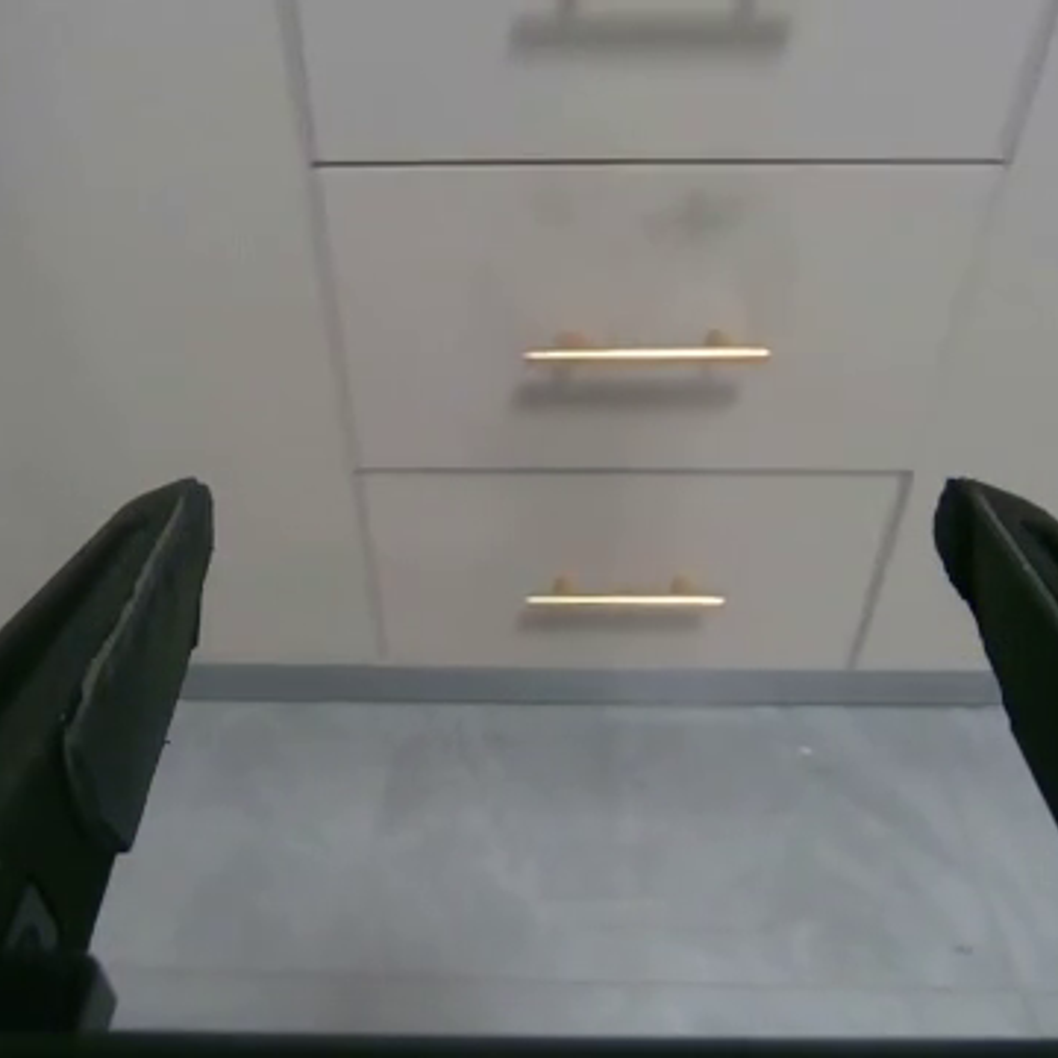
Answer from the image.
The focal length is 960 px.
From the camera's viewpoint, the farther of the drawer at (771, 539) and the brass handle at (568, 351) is the drawer.
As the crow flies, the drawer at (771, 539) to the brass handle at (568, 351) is 24.5 centimeters.
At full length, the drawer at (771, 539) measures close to 41.3 centimeters.
